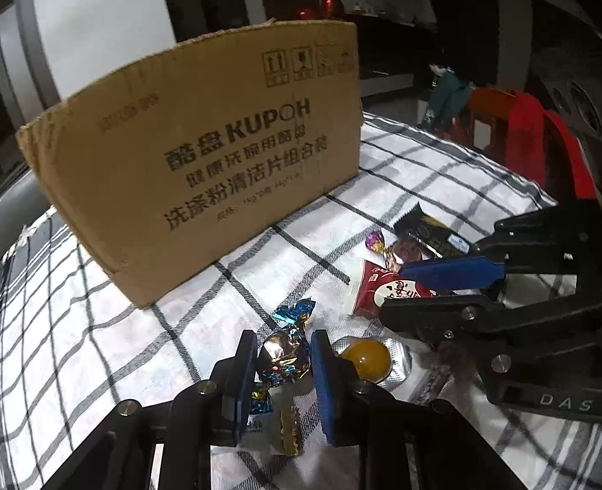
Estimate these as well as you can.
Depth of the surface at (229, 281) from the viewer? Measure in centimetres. It's 17.8 cm away.
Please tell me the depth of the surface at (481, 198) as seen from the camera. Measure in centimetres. 21.9 cm from the camera.
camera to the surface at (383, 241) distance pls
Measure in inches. The surface at (383, 241) sits about 7.1 in away.
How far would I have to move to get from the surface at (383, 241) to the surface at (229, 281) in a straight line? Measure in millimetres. It's about 112 mm.
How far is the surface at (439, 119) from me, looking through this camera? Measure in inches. Maybe 17.4 in.
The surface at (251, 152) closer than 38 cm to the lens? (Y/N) Y
